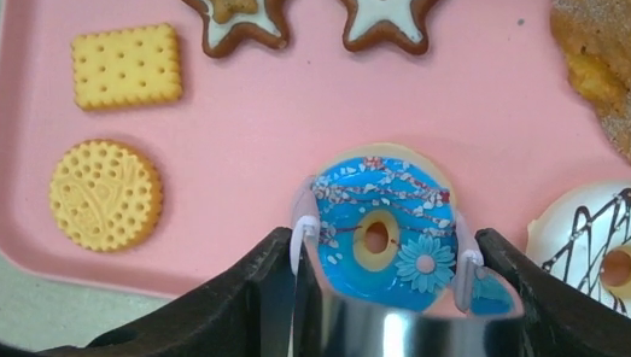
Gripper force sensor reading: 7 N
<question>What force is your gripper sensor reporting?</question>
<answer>My gripper force sensor is reporting 7 N.</answer>
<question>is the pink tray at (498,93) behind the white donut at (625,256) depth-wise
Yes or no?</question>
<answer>yes</answer>
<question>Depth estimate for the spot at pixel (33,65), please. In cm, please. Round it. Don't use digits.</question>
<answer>twenty-five centimetres</answer>
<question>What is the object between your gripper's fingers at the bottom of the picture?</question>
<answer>A blue iced donut</answer>
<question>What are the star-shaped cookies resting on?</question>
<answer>The star-shaped cookies are resting on a pink tray.</answer>
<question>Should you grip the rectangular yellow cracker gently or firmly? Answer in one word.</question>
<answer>Gently</answer>
